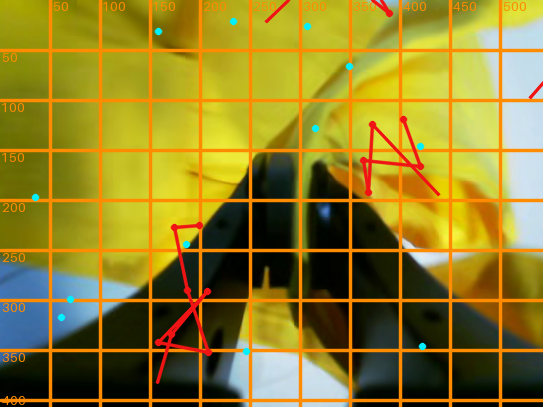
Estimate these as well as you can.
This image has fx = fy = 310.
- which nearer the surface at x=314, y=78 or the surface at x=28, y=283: the surface at x=314, y=78
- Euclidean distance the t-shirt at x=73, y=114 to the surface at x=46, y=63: 3.2 cm
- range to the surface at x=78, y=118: 21.2 cm
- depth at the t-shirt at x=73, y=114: 21.2 cm
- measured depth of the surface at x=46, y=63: 20.3 cm
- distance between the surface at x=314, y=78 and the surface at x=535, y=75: 17.8 cm
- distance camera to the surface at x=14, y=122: 21.1 cm
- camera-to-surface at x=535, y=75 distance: 22.1 cm
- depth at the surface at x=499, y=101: 22.4 cm
